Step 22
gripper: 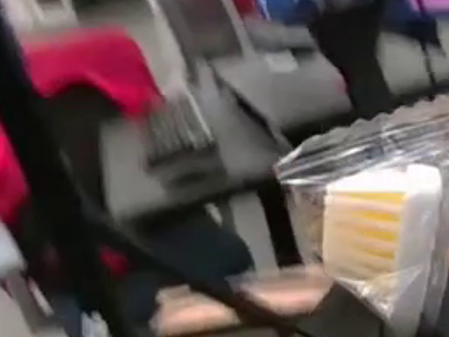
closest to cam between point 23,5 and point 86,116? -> point 86,116
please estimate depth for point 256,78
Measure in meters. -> 1.37m
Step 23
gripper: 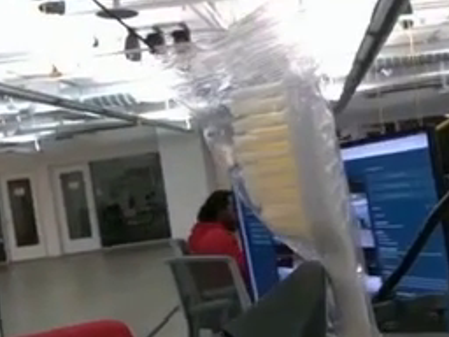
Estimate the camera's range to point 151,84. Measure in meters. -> 5.04m
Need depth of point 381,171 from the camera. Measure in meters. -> 0.96m
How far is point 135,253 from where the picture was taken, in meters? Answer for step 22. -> 0.65m
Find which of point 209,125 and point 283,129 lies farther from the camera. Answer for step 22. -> point 209,125
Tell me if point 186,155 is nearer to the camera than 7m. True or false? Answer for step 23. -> true
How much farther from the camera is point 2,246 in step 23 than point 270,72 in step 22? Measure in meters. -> 3.89m
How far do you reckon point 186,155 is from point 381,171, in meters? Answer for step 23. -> 4.33m
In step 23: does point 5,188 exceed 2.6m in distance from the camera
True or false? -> true
